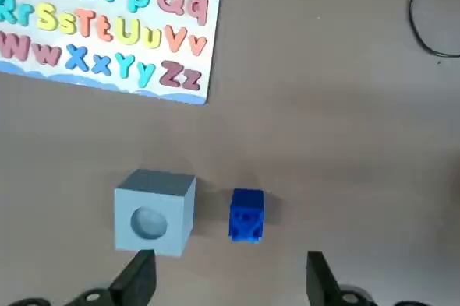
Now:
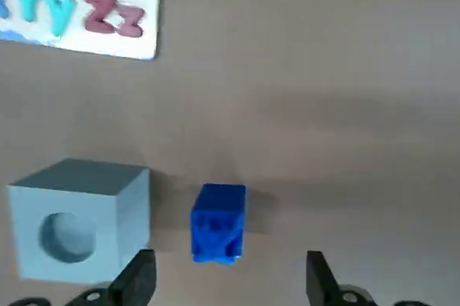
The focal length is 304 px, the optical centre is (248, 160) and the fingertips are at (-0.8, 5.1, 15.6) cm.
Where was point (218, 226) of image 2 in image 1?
[248, 218]
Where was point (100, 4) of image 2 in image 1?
[172, 68]
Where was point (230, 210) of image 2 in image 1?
[255, 208]
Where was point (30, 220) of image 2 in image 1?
[125, 212]
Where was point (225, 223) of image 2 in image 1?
[253, 216]
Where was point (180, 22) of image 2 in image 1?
[224, 81]
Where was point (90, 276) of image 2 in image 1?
[160, 249]
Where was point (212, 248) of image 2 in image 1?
[245, 232]
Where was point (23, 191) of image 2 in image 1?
[122, 192]
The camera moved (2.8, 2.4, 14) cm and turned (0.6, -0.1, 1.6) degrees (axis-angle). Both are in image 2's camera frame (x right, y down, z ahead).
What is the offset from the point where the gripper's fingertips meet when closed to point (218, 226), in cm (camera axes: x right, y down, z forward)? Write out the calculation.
In image 1: (248, 218)
Lens distortion: small
Corrected for the turn = (248, 218) rotated by (-0.6, 0.1, -1.6) degrees = (250, 221)
Shift in x = 250 - 218 = 32 px
Pixels from centre = 250 - 248 = 2 px
Depth = (focal length * move right - pixels from centre * move ahead) / shift = (304 * 2.8 - 2 * 14) / 32 = (851.2 - 28) / 32 = 823.2 / 32 = 25.7 cm
Right of the camera = (x - centre x) * depth / focal length = (218 - 248) * 25.7 / 304 = -2.5 cm
Down from the camera = (y - centre y) * depth / focal length = (226 - 160) * 25.7 / 304 = 5.6 cm
Offset = (right, down, depth) - fingertips = (-2.5, 5.6, 25.7) - (-0.8, 5.1, 15.6) = (-1.7, 0.5, 10.1) cm
Between the fingers? no
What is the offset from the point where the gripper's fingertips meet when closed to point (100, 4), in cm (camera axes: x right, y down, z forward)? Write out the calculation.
In image 1: (172, 68)
Lens distortion: small
Corrected for the turn = (172, 68) rotated by (-0.6, 0.1, -1.6) degrees = (170, 74)
Shift in x = 170 - 100 = 70 px
Pixels from centre = 170 - 248 = -78 px
Depth = (focal length * move right - pixels from centre * move ahead) / shift = (304 * 2.8 - (-78) * 14) / 70 = (851.2 - (-1092)) / 70 = 1943.2 / 70 = 27.8 cm
Right of the camera: about -13.6 cm
Down from the camera: about -14.6 cm
Offset = (right, down, depth) - fingertips = (-13.6, -14.6, 27.8) - (-0.8, 5.1, 15.6) = (-12.8, -19.7, 12.2) cm
Between the fingers? no
